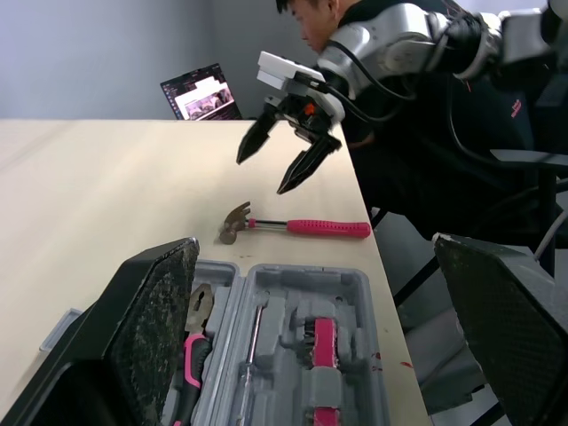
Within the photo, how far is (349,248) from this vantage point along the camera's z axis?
0.40 meters

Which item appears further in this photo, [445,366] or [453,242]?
[445,366]

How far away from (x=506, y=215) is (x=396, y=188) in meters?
0.28

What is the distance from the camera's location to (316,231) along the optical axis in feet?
1.35

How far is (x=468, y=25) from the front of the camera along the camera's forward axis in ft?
1.09

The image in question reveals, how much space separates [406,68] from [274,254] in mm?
240

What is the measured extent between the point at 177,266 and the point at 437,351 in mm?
416

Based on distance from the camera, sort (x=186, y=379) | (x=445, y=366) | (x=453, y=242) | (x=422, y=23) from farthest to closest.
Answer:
(x=445, y=366) → (x=422, y=23) → (x=186, y=379) → (x=453, y=242)

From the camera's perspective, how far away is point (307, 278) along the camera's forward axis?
1.104ft

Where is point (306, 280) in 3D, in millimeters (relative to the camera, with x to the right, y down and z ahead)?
(19, 64, 336)

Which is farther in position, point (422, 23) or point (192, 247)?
point (422, 23)

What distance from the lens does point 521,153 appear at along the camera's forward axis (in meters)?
0.78

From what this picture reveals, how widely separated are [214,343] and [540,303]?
0.26 metres

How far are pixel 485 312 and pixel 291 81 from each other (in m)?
0.28

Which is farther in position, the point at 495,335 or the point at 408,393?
the point at 408,393

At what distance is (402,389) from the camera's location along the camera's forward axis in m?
0.26

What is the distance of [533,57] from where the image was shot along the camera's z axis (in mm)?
306

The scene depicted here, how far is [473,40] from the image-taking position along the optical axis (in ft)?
1.09

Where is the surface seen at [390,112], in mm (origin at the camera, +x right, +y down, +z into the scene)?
(116, -114, 386)

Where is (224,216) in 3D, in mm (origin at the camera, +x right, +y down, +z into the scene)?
(-79, 2, 447)

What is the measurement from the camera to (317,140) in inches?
13.85

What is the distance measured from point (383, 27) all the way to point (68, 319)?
400 mm

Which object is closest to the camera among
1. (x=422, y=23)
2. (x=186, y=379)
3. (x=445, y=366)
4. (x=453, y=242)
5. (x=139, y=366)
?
(x=139, y=366)
